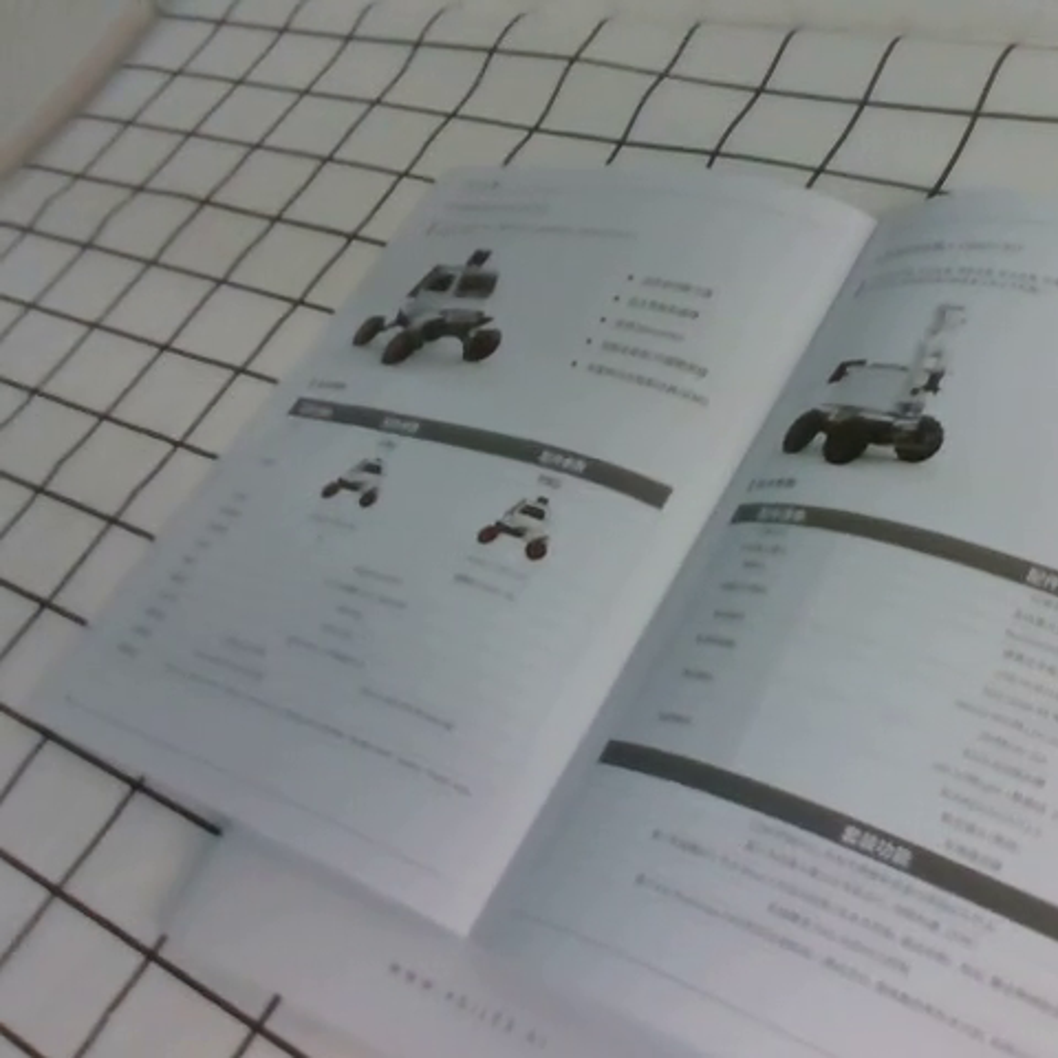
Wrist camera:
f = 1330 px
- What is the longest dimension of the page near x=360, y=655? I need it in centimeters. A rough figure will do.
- 28 cm
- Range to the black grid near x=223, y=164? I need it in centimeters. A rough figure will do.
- 62 cm
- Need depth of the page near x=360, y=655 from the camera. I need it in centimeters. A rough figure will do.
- 44 cm
